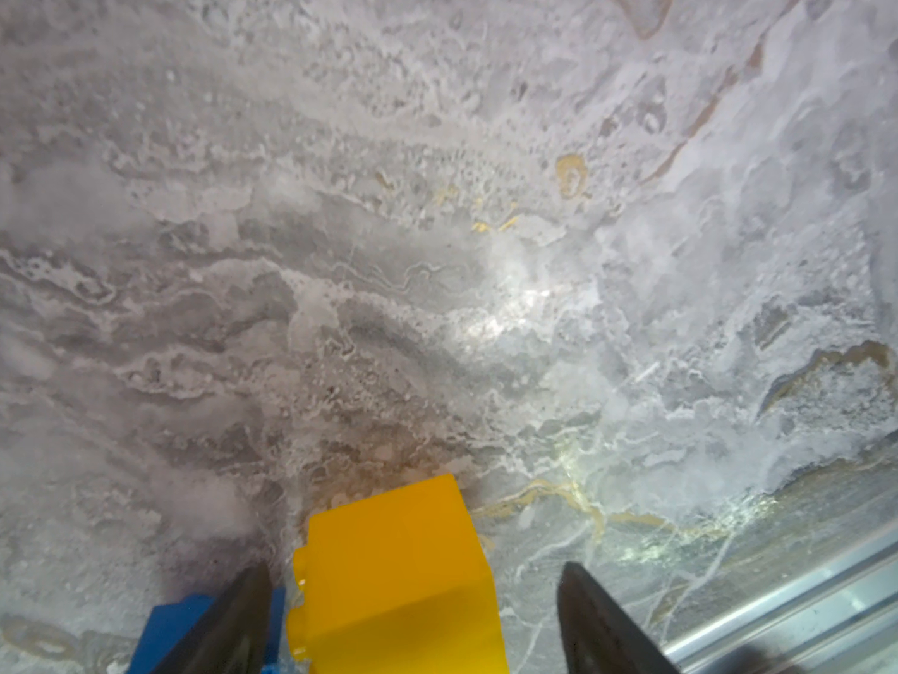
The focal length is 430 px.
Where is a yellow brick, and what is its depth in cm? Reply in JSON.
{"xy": [397, 596], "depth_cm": 8.5}
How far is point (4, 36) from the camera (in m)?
0.069
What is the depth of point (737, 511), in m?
0.139
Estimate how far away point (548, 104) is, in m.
0.088
